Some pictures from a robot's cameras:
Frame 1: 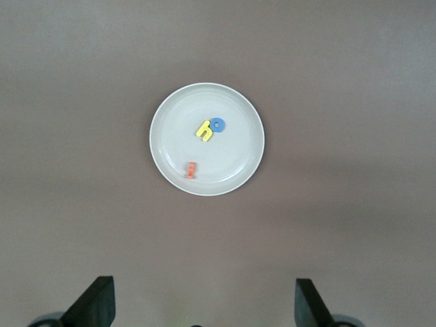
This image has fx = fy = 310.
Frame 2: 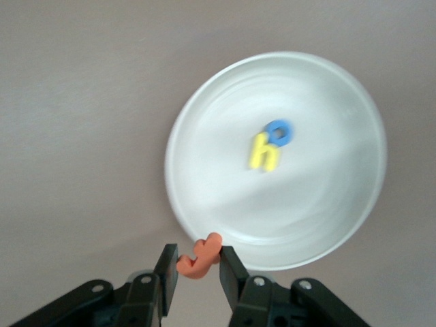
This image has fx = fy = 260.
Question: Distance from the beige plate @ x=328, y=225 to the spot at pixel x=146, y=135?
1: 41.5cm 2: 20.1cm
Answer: 2

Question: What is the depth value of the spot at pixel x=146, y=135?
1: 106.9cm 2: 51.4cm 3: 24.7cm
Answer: 3

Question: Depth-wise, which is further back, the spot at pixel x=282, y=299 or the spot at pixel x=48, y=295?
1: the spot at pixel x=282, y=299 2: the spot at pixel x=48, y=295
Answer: 2

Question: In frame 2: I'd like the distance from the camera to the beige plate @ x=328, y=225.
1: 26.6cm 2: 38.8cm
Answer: 1

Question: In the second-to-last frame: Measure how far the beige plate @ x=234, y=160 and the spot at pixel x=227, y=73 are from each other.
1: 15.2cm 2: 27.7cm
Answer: 1

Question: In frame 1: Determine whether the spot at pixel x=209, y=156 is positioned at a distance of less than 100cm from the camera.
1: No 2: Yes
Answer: 2

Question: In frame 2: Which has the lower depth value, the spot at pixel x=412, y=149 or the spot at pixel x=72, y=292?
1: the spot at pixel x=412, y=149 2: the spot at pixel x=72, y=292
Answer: 2

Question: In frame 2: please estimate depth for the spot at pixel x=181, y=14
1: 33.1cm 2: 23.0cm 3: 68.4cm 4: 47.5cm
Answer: 2

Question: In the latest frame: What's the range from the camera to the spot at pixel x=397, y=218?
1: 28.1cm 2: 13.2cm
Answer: 1

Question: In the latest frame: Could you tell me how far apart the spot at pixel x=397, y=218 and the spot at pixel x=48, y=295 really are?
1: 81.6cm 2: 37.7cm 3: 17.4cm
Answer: 2

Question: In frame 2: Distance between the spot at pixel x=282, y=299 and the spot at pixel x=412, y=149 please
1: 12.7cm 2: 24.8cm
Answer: 2

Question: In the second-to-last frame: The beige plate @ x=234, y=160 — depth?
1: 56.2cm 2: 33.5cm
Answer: 1

